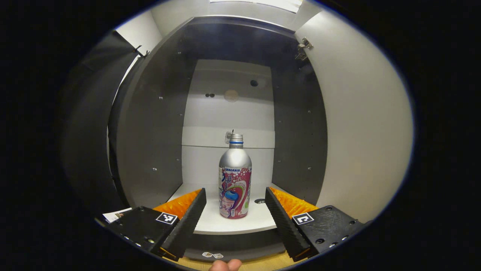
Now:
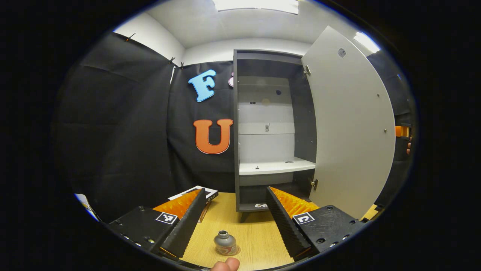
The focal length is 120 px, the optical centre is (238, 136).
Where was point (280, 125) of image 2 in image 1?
[251, 134]
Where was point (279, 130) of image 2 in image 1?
[248, 142]
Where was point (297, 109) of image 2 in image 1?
[282, 109]
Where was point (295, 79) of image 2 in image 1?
[282, 62]
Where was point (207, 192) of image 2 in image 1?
hidden
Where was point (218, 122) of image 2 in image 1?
hidden
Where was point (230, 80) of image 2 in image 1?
hidden
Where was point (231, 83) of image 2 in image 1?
hidden
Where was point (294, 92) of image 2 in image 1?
[279, 82]
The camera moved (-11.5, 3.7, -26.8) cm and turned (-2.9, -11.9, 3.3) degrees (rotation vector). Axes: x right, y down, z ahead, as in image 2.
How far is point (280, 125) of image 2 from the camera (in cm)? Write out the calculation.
Same point in image 1: (251, 134)
Lens distortion: small
With the camera's turn undone = (251, 134) rotated by (2.9, 11.9, -3.3) degrees = (277, 126)
Disparity in x = 277 − 280 = -3 px, too small to triangulate
Estimated depth ≈ 67.4 cm
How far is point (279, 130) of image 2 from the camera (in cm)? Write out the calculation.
Same point in image 1: (248, 142)
Lens distortion: small
With the camera's turn undone = (248, 142) rotated by (2.9, 11.9, -3.3) degrees = (274, 135)
Disparity in x = 274 − 279 = -5 px, too small to triangulate
Estimated depth ≈ 67.4 cm
